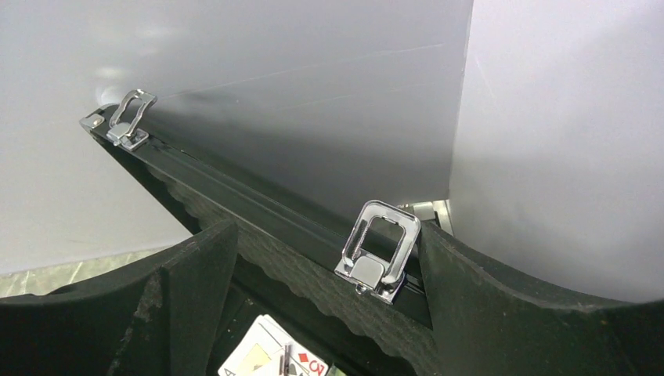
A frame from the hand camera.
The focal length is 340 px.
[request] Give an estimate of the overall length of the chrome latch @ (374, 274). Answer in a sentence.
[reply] I'd guess 3.9 cm.
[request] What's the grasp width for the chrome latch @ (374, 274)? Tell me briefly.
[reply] About 2.6 cm, judging by the image.
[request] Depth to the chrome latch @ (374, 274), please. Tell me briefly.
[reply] Depth: 14.2 cm.
